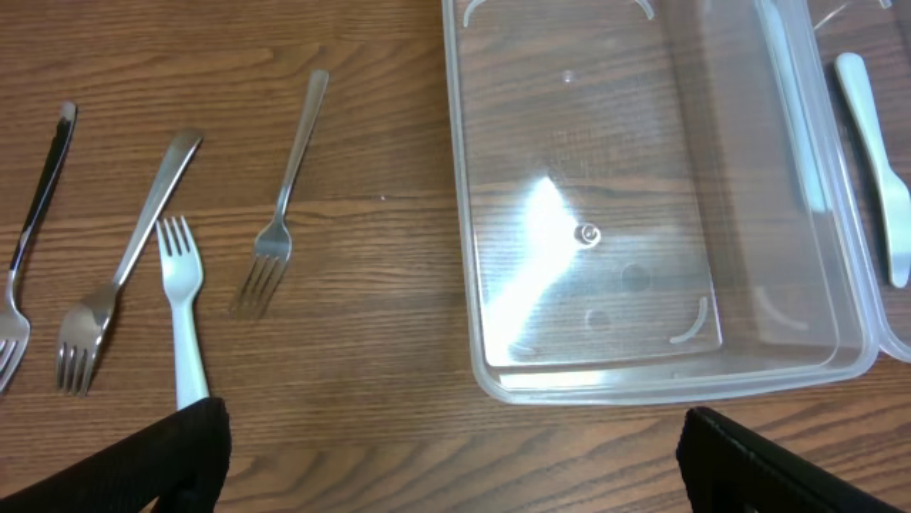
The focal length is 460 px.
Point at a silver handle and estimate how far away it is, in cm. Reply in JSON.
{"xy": [188, 137], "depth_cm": 32.0}
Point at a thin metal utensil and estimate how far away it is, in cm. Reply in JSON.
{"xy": [274, 240], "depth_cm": 30.7}
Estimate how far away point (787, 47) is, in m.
0.242
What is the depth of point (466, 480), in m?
0.279
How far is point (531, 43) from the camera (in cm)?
34.5
